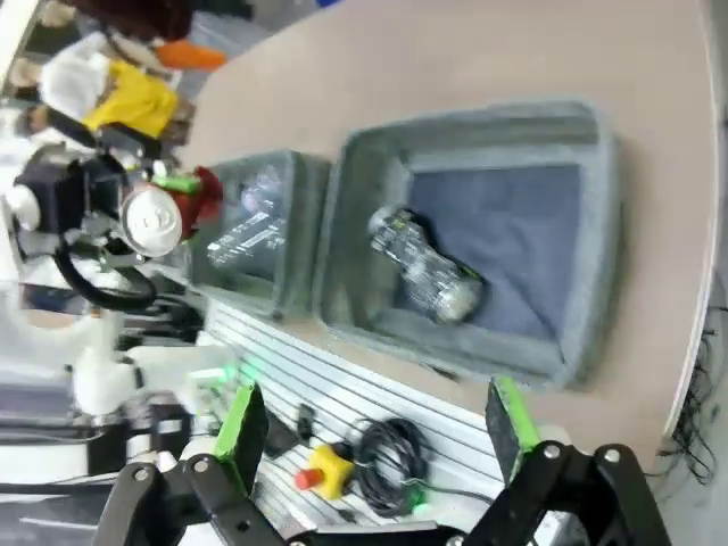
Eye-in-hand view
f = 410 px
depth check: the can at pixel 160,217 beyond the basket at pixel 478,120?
no
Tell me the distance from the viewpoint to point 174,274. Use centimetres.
80.2
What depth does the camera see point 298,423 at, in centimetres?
80.0
